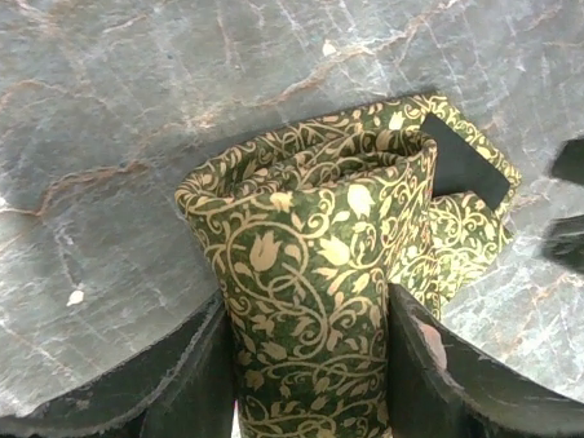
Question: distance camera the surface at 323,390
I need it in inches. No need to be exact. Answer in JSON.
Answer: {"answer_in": 5}

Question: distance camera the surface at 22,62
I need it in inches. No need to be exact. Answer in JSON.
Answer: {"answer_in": 6}

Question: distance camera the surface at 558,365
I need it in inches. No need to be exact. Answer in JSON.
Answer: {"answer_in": 10}

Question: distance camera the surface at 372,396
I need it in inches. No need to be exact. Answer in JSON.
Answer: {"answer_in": 5}

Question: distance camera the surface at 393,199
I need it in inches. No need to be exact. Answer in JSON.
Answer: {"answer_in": 5}

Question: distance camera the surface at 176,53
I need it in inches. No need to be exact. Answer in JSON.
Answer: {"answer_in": 6}

